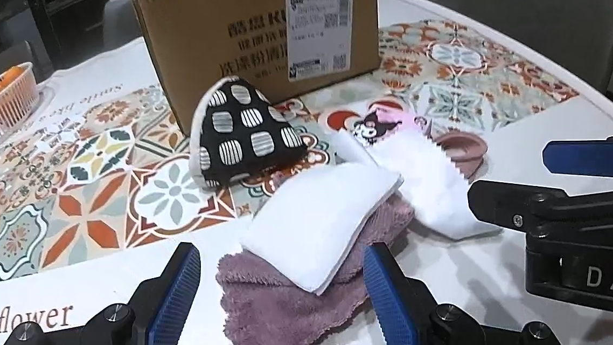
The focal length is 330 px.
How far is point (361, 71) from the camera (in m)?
0.35
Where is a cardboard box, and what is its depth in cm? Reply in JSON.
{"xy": [215, 17], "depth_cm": 25.2}
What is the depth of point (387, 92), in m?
0.32
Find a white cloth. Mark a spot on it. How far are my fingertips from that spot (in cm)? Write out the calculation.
Where the fingertips would meet: pixel (280, 250), depth ≈ 13.1 cm
White cloth: pixel (305, 231), depth ≈ 17.0 cm
Forward = object depth - fingertip depth = 17.0 - 13.1 = 3.9 cm
Right of the fingertips ≈ 1.3 cm
Down from the fingertips ≈ 0.0 cm
Distance = sqrt(forward^2 + right^2 + down^2) = sqrt(3.9^2 + 1.3^2 + 0.0^2) = 4.1 cm
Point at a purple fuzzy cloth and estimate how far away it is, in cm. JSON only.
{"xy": [274, 321], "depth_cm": 16.0}
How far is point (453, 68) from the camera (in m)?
0.35
